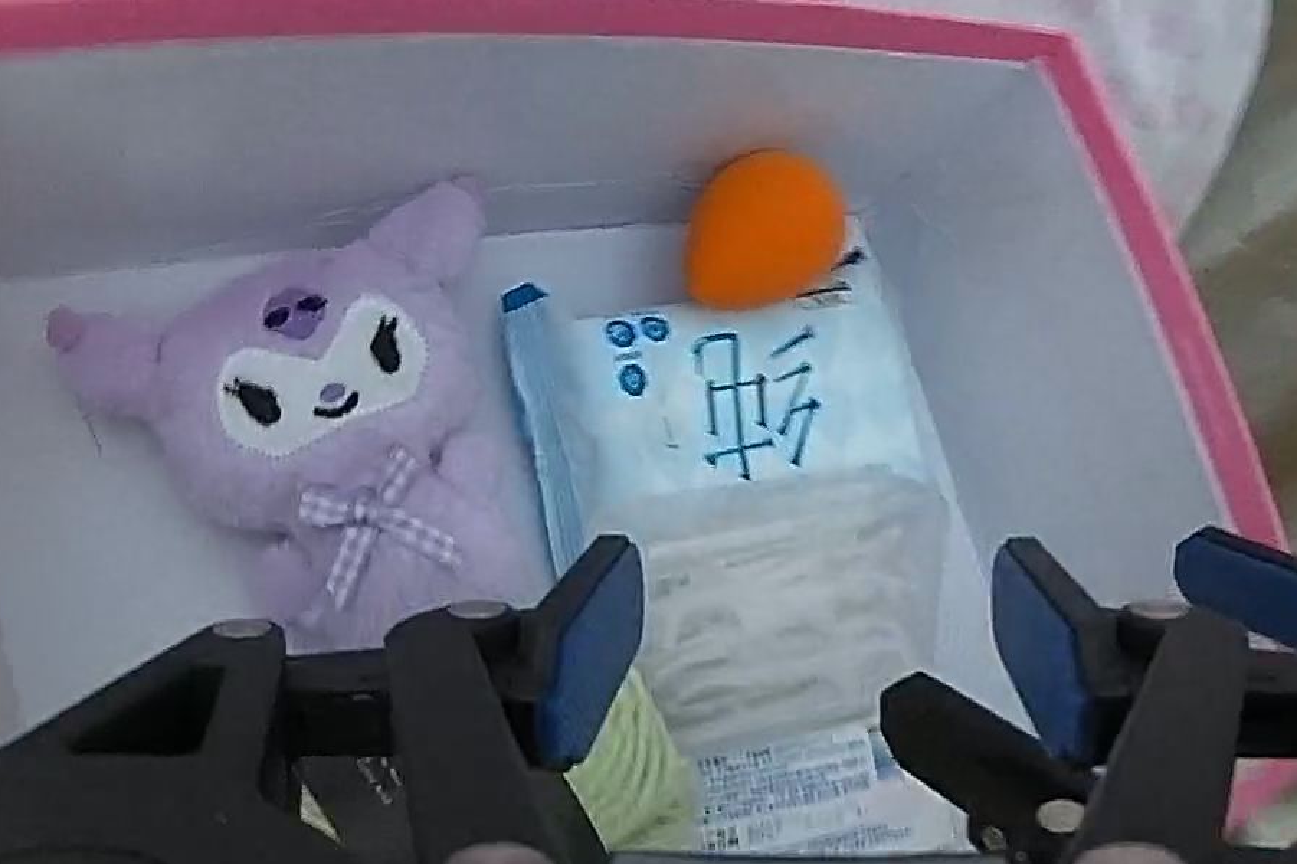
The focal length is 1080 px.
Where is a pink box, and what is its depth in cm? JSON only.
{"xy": [452, 16], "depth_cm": 19.6}
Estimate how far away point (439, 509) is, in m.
0.222
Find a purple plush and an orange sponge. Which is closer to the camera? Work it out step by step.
Purple plush: pixel (323, 431), depth ≈ 21.0 cm
Orange sponge: pixel (765, 229), depth ≈ 27.8 cm
Comparison: 21.0 < 27.8
Closer: purple plush
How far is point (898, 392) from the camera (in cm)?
31.9
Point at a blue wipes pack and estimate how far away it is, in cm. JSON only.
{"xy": [755, 416], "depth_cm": 28.7}
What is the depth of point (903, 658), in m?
0.269
